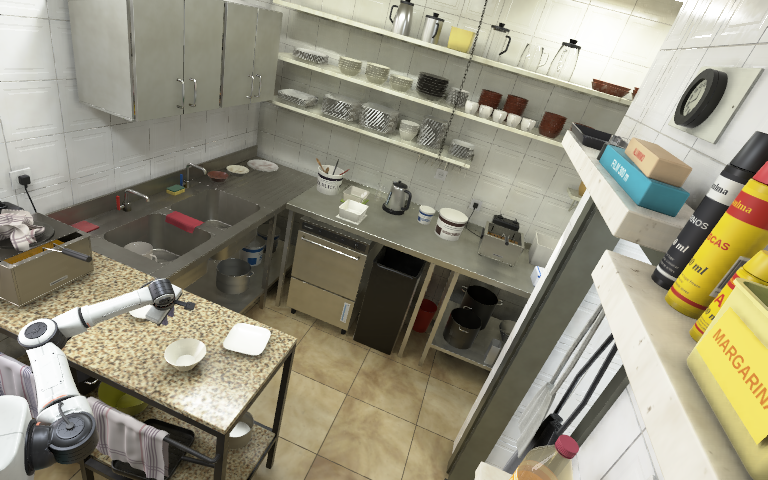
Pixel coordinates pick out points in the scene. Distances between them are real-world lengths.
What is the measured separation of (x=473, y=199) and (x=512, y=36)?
1.13 metres

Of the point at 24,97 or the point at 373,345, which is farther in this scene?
the point at 373,345

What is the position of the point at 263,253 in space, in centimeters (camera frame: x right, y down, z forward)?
(-104.8, 11.7, 346.5)

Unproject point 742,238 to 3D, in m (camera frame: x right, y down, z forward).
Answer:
(0.468, -0.002, 0.520)

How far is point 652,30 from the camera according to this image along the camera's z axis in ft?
7.78

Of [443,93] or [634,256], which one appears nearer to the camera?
[634,256]

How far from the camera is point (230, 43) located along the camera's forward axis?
7.291ft

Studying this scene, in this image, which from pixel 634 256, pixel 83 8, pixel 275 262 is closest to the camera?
pixel 634 256

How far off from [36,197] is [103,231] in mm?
306

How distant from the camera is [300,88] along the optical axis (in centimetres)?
313.7

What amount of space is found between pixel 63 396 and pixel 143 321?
2.136 feet

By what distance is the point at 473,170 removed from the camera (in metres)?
3.00

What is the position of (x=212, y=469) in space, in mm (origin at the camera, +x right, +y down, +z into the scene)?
(-757, 1013, 1758)

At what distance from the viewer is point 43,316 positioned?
148.8cm

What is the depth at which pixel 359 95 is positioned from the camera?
3026 millimetres

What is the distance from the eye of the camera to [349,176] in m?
3.31

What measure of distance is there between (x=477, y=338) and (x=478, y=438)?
1.06 m

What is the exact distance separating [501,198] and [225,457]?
243.6 centimetres

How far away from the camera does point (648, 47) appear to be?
7.902ft

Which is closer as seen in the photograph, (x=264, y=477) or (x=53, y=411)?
(x=53, y=411)

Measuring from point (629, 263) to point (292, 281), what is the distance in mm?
2562

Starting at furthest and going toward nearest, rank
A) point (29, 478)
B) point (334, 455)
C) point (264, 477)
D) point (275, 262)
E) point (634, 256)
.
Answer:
point (275, 262) → point (334, 455) → point (264, 477) → point (634, 256) → point (29, 478)

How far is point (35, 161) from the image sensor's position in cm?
177.4
